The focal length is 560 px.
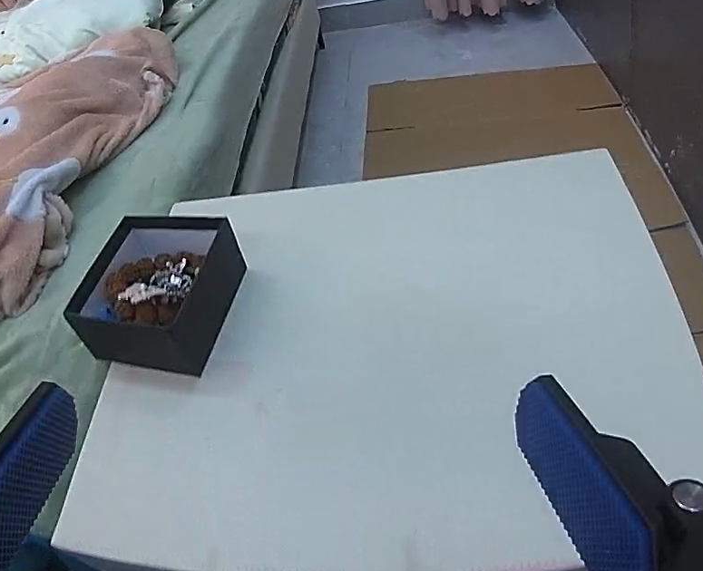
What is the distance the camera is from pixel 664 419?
316 mm

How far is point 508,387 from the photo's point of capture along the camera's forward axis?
365 millimetres

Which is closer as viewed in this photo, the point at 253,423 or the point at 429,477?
the point at 429,477

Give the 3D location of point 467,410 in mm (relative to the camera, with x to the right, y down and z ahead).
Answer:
(78, 83, 360)

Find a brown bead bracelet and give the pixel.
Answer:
(125, 284)

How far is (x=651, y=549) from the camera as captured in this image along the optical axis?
64 millimetres

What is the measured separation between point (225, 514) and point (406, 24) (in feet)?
6.13

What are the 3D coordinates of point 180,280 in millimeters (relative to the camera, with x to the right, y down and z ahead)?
(-140, -3, 447)

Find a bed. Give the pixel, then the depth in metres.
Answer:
[212,108], 0.751 metres

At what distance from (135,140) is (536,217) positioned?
20.88 inches

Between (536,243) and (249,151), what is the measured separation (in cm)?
62.8

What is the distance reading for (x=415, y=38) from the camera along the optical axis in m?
1.74

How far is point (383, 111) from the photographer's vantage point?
4.813 feet

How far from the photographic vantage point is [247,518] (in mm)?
331

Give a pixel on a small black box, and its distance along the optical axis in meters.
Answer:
[151, 354], 0.407 meters

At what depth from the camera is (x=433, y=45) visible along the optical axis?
5.524 feet

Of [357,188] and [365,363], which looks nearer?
[365,363]

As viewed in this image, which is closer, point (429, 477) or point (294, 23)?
point (429, 477)

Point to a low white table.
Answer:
[386, 418]

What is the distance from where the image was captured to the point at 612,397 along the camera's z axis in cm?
33.8

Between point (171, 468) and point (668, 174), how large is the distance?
1.16m
